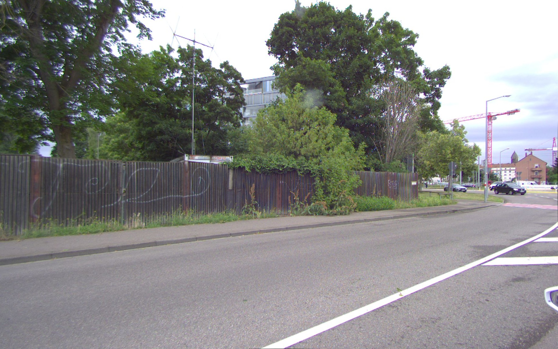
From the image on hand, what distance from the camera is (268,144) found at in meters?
17.5

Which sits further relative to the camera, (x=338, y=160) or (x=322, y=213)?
(x=338, y=160)

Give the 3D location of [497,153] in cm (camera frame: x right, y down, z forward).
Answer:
(5817, -607, 7682)

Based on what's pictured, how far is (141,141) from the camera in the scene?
89.9ft

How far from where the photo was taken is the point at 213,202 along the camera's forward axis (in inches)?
415

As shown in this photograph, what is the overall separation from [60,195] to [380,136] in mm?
17913

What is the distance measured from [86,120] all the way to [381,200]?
1488cm

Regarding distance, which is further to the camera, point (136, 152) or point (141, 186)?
point (136, 152)

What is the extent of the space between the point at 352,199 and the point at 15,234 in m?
12.1

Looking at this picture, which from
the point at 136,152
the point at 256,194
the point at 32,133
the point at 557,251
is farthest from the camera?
the point at 136,152

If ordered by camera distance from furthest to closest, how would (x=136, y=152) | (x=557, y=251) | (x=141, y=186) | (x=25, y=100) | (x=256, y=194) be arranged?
(x=136, y=152), (x=25, y=100), (x=256, y=194), (x=141, y=186), (x=557, y=251)

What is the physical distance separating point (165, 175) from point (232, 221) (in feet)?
8.69

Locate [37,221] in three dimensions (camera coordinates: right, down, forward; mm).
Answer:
(-6486, 1154, 7627)

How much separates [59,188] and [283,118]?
41.0 ft

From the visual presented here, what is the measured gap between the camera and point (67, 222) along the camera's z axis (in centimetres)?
792

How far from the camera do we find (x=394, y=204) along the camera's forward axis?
16.5 metres

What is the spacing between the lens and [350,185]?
46.5 ft

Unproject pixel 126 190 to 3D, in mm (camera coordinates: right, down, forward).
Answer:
(-4794, 403, 8860)

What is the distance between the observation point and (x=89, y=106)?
44.3 feet

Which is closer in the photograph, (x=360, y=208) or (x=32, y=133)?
(x=360, y=208)

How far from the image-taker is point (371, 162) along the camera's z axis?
66.4 ft

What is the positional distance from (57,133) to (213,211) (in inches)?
430

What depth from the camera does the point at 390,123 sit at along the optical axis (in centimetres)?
1874
